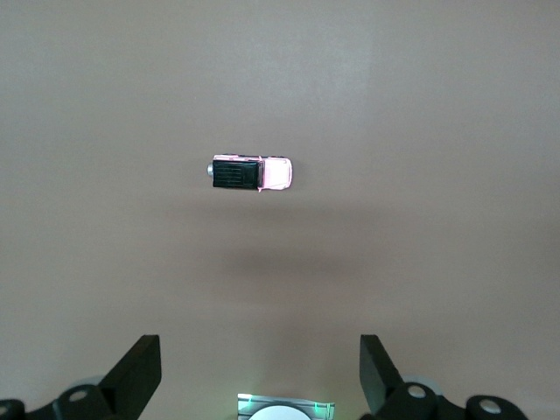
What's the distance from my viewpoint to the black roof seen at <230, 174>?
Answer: It's 20.5 inches away.
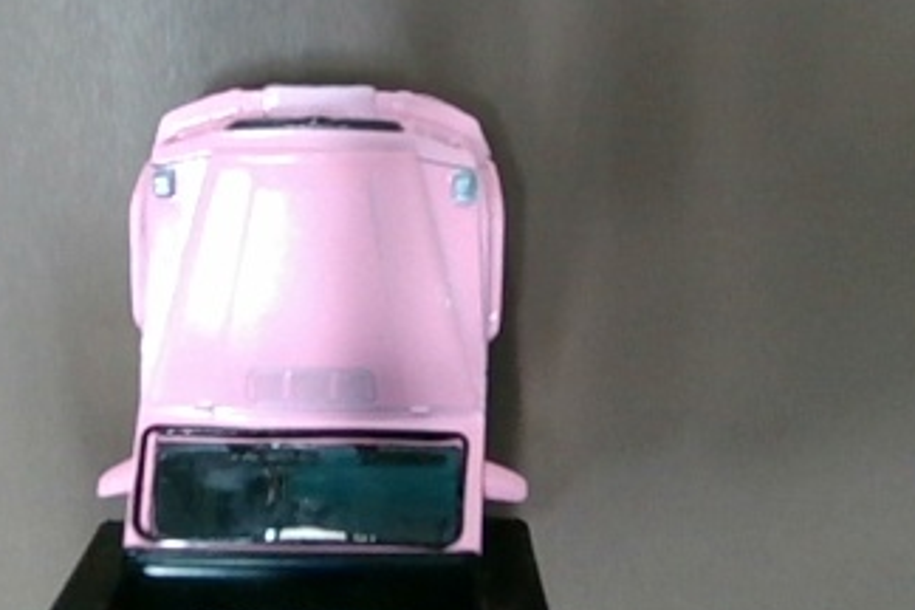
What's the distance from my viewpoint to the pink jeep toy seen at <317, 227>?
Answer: It's 5.6 inches away.
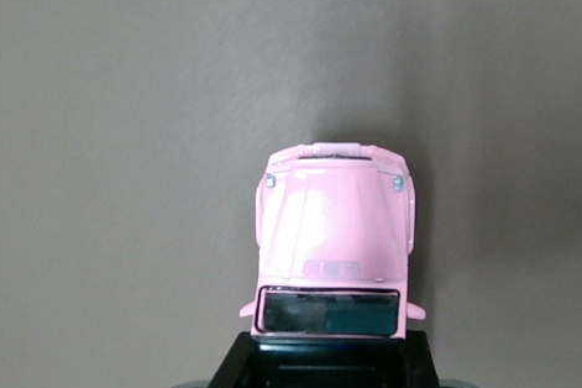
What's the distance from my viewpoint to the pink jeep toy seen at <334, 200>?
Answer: It's 5.7 inches away.
